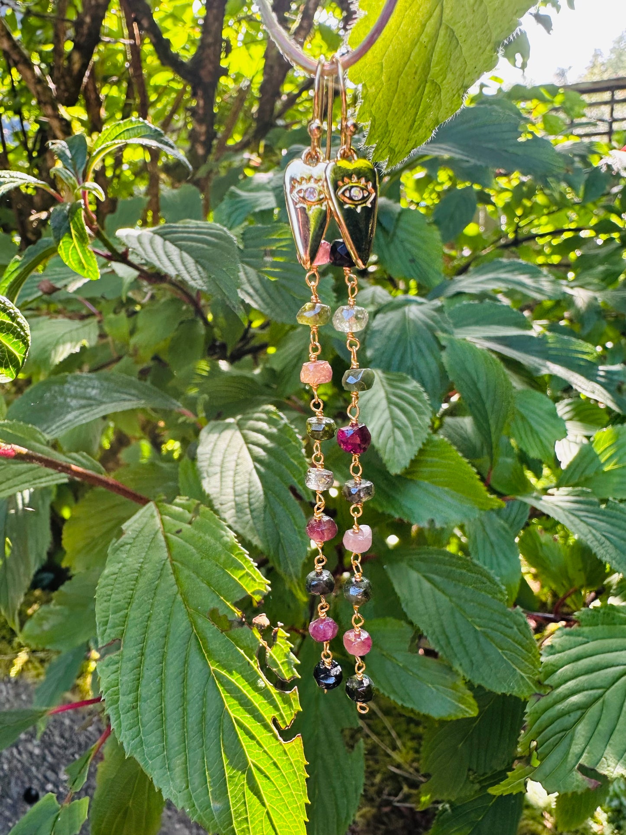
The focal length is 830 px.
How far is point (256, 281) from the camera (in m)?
0.186
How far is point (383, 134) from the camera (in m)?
0.094
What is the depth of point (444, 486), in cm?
16.7
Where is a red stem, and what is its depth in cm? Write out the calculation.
Location: (74, 706)
Edges: (47, 713), (101, 698)
Apparent size = sqrt((101 - 47)^2 + (713 - 698)^2) = 56 px
Physical size ≈ 1.1 cm
Distance = focal length * physical size / apparent size = 830 * 1.1 / 56 = 16.3 cm
